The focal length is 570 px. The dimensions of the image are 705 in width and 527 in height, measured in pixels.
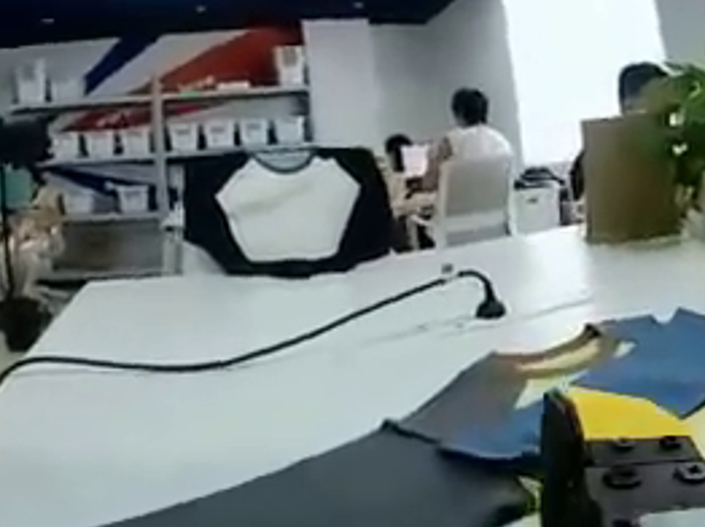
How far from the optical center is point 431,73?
5374 millimetres

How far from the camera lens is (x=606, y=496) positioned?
8.0cm

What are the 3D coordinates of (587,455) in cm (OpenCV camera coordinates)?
(4.3, 3.6, 9.2)

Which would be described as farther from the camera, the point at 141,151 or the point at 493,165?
the point at 141,151

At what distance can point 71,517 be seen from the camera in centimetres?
26.9

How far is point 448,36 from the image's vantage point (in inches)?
207.44

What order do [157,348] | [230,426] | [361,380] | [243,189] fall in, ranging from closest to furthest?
[230,426] → [361,380] → [157,348] → [243,189]

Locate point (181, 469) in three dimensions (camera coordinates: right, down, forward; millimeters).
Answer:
(-104, 138, 342)

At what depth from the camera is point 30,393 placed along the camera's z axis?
1.478ft

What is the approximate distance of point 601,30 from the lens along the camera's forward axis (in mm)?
3271

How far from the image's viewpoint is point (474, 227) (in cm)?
297.9

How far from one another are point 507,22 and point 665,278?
419.8 cm

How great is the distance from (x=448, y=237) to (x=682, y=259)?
2.156 m

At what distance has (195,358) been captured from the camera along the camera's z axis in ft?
1.902

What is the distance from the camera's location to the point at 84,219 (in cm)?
471.0

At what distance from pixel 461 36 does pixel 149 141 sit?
312.6 centimetres

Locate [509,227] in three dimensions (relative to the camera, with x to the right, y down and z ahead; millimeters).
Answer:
(871, -172, 3038)

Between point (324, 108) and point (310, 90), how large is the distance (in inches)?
8.55

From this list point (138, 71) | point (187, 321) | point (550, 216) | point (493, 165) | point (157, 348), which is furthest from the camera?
point (138, 71)

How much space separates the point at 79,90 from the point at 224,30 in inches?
58.77

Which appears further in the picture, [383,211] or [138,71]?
[138,71]

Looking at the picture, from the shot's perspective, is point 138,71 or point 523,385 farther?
point 138,71

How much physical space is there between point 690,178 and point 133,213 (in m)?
4.666
